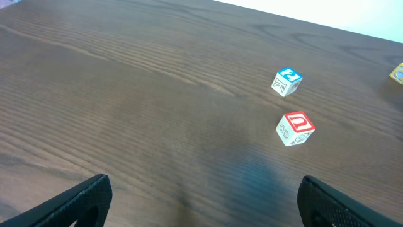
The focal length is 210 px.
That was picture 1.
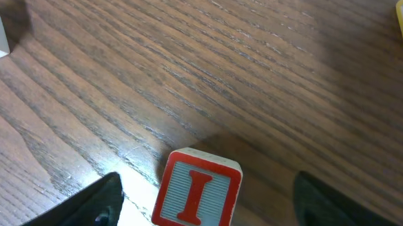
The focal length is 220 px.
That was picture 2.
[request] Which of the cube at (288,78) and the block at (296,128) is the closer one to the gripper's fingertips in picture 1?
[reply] the block
